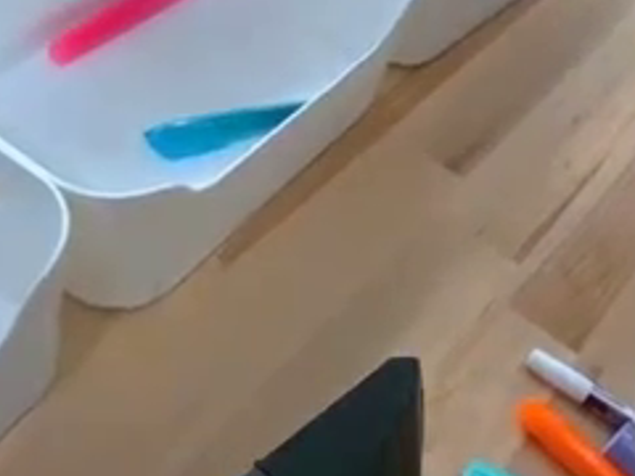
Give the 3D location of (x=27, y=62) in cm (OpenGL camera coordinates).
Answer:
(-12.2, 7.6, -39.8)

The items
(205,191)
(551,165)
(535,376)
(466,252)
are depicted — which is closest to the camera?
(205,191)

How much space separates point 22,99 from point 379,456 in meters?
0.345

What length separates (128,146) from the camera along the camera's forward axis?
38.3 cm

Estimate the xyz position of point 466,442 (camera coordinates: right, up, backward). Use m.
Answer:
(0.058, -0.079, -0.326)

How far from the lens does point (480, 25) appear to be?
0.467 meters

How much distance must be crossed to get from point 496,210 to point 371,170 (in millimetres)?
61

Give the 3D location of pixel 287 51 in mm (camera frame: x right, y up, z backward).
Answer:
(-13, 91, -431)

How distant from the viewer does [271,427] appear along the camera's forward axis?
12.60 inches

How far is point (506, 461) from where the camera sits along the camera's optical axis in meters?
0.323

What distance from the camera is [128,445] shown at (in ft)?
1.018

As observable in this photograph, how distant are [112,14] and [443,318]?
0.679ft

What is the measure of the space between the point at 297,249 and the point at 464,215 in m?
0.081

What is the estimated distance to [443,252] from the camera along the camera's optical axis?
1.241 feet

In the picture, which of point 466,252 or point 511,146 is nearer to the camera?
point 466,252

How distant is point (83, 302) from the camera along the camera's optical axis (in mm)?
339

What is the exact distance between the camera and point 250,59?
424 millimetres

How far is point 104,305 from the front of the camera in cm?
33.5

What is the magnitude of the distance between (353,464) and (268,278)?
28.4 cm

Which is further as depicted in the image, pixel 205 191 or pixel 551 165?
pixel 551 165

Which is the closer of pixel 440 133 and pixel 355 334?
pixel 355 334

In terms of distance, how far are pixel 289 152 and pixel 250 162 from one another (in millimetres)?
37

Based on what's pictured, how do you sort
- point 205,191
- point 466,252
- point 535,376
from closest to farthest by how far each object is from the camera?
1. point 205,191
2. point 535,376
3. point 466,252
